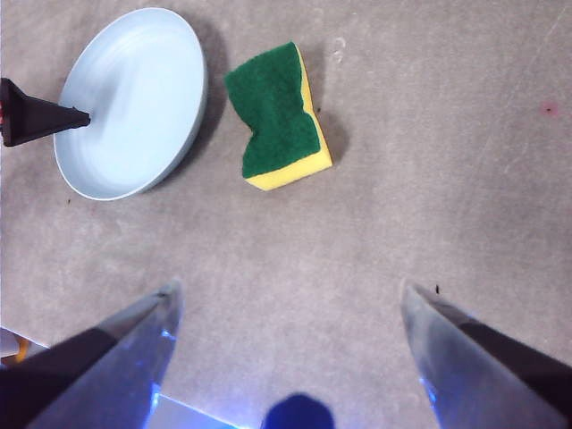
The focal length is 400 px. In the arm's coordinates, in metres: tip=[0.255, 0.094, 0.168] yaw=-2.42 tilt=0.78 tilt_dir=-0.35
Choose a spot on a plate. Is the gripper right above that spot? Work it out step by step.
Plate: pixel (138, 78)
Where the gripper would land: (391, 315)
Offset right in the image ≈ -0.244 m
Offset up in the image ≈ 0.242 m
Image right, in the arm's axes = (cos(yaw), sin(yaw)) = (cos(-2.42), sin(-2.42)) = (-0.751, -0.661)
Image up, in the arm's axes = (-sin(yaw), cos(yaw)) = (0.661, -0.751)
Move = offset right × image right + offset up × image up = -0.244 × (-0.751, -0.661) + 0.242 × (0.661, -0.751) = (0.343, -0.020) m
Target = tip + move = (0.255, 0.094) + (0.343, -0.020) = (0.598, 0.074) m
Length of the move = √(0.343² + (-0.020)²) = 0.344 m
Lined up (within 0.02 m)? 0.344 ≥ 0.02, so no
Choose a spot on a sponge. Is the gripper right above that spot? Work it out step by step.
Sponge: pixel (287, 151)
Where the gripper would land: (391, 315)
Offset right in the image ≈ -0.059 m
Offset up in the image ≈ 0.115 m
Image right, in the arm's axes = (cos(yaw), sin(yaw)) = (cos(-2.42), sin(-2.42)) = (-0.751, -0.661)
Image up, in the arm's axes = (-sin(yaw), cos(yaw)) = (0.661, -0.751)
Move = offset right × image right + offset up × image up = -0.059 × (-0.751, -0.661) + 0.115 × (0.661, -0.751) = (0.120, -0.047) m
Target = tip + move = (0.255, 0.094) + (0.120, -0.047) = (0.375, 0.047) m
Length of the move = √(0.120² + (-0.047)²) = 0.129 m
Lined up (within 0.02 m)? 0.129 ≥ 0.02, so no
